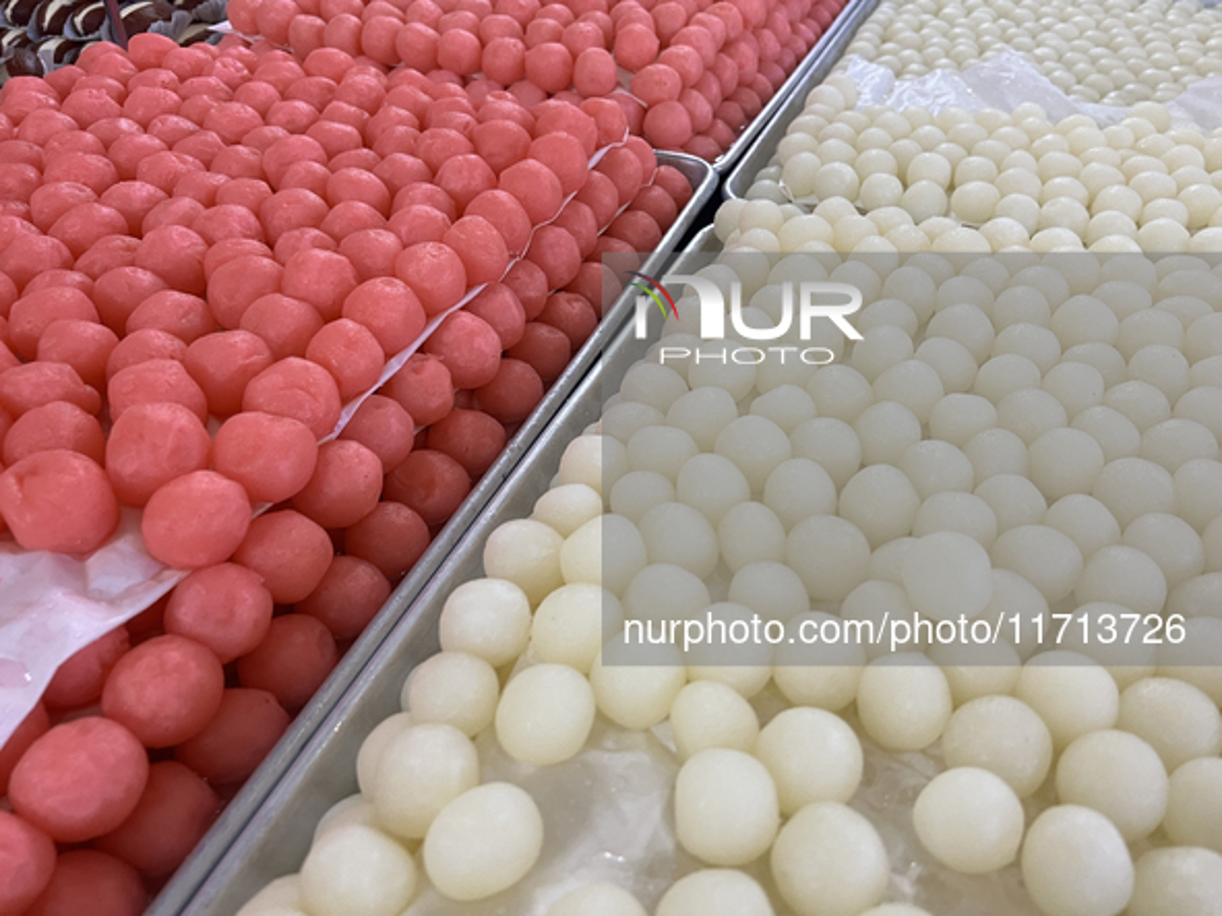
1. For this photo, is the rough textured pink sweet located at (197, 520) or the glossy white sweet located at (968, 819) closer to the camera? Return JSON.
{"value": "glossy white sweet"}
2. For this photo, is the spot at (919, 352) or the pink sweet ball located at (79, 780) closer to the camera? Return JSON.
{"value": "pink sweet ball located at (79, 780)"}
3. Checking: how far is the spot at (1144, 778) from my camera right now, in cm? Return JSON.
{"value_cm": 32.5}
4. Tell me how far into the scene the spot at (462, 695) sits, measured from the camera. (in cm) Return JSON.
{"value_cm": 37.4}
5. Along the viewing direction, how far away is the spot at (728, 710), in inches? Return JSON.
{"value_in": 14.1}
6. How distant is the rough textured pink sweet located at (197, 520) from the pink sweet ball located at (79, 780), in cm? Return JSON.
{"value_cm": 9.1}
